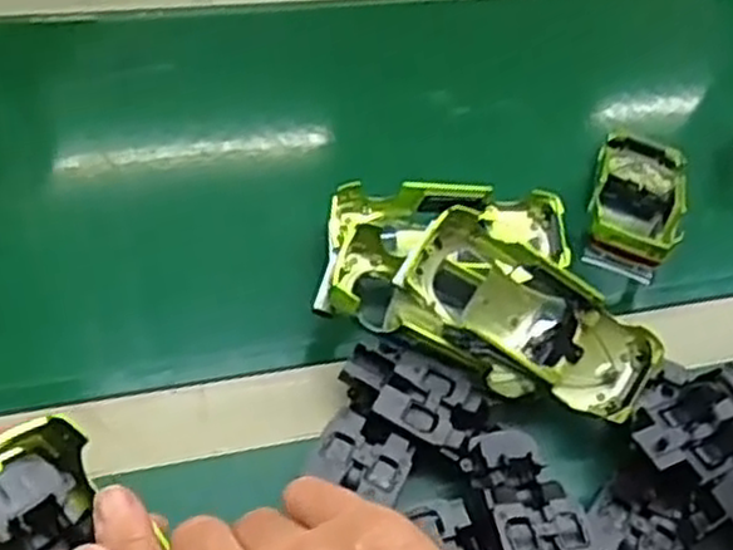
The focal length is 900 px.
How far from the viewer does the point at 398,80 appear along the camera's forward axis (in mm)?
636

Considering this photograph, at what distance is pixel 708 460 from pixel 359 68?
13.86 inches

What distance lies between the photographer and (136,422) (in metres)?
0.429

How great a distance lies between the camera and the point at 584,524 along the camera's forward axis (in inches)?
15.76

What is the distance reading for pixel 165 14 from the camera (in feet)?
2.072

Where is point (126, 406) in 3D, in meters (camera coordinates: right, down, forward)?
(-0.118, 0.064, 0.431)

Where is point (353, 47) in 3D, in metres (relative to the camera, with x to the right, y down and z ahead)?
(-0.011, -0.158, 0.636)

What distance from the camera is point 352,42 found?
2.086 feet

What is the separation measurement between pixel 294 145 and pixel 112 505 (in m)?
0.336

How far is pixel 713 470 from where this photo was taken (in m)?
0.431

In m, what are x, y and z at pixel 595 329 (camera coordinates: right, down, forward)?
(0.117, 0.029, 0.469)

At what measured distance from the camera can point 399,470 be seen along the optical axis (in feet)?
1.355

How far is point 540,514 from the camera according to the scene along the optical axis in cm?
39.8

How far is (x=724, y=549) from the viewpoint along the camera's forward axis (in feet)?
1.298
